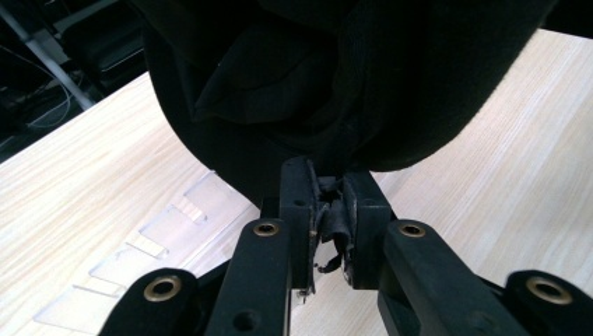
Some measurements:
At what distance from the camera does the spot at (102,261) appear?
Answer:
roughly 27.9 cm
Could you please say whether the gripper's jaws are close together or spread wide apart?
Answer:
The gripper's jaws are close together.
which of the spot at (77,310) and the spot at (435,245) does the camera see from farther away
Answer:
the spot at (77,310)
In this image, which is closer: the spot at (148,100) or the spot at (179,196)?
Answer:
the spot at (179,196)
Of the spot at (60,305) and the worktop at (86,189), which sits deeper in the scene?
Answer:
the worktop at (86,189)
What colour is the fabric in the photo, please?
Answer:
Black.
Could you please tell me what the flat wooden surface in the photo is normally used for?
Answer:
It is normally used for placing things on and working at.
